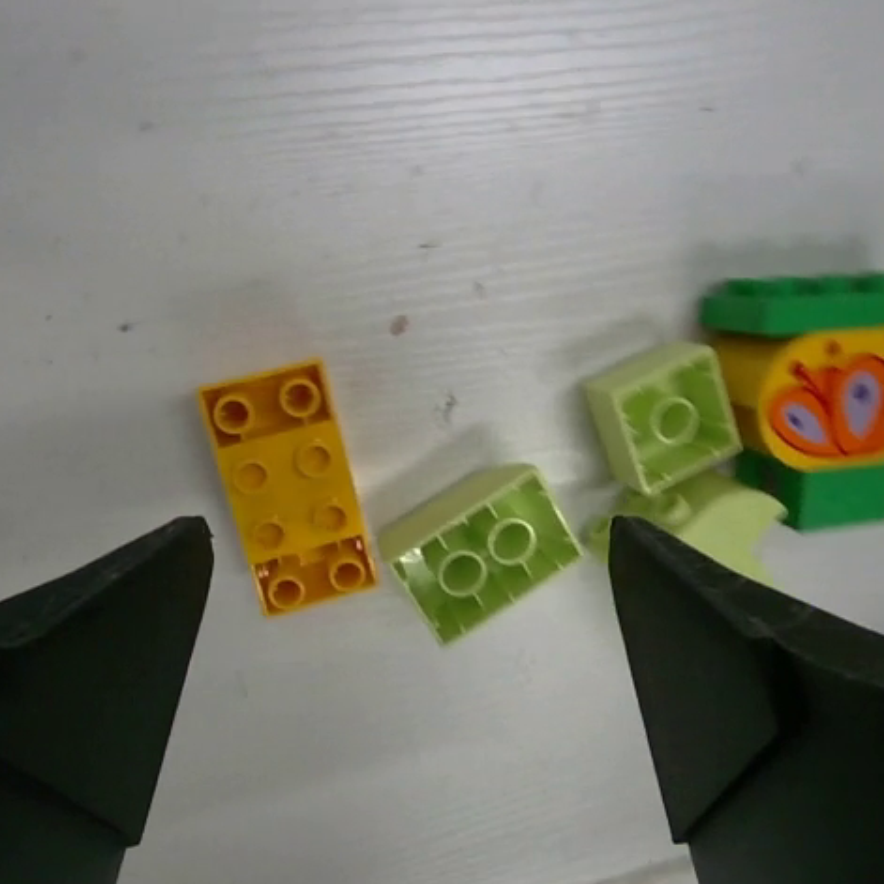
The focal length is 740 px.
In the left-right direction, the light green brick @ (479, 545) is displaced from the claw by 0.7 in to the right.
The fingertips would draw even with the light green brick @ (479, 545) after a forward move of 1.0 in.
